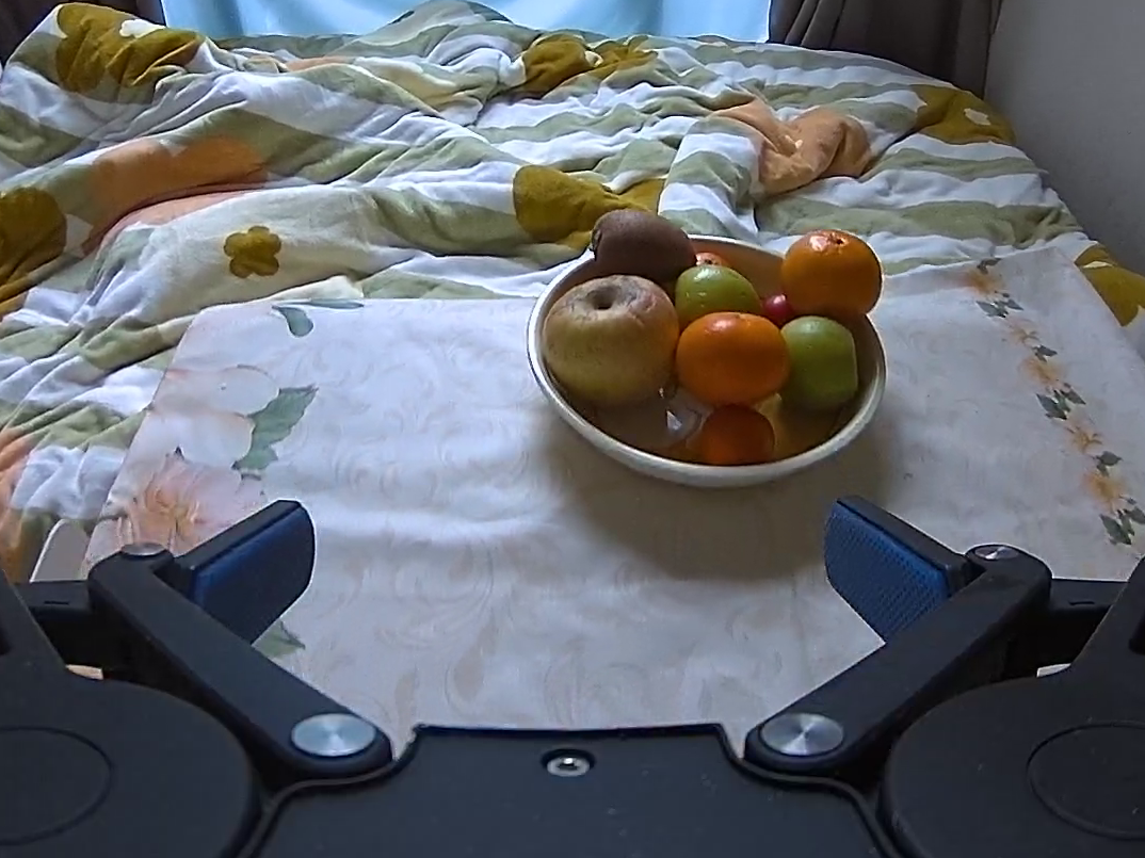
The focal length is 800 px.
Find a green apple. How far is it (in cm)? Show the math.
Position in the image: (820, 347)
Edge pixels: (819, 316), (821, 410)
Span in the image = sqrt((821 - 819)^2 + (410 - 316)^2) = 94 px
True span ≈ 4.9 cm
Distance from the camera = focal length * true span / span in the image = 800 * 4.9 / 94 = 41.7 cm
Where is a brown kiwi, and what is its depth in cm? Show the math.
Position in the image: (630, 242)
Edge pixels: (592, 234), (694, 260)
Span in the image = sqrt((694 - 592)^2 + (260 - 234)^2) = 105 px
True span ≈ 6.1 cm
Distance from the camera = focal length * true span / span in the image = 800 * 6.1 / 105 = 46.5 cm
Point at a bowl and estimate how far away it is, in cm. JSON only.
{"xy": [873, 368], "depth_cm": 40.7}
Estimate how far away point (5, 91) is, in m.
0.91
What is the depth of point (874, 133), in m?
1.04
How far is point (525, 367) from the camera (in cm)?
45.4
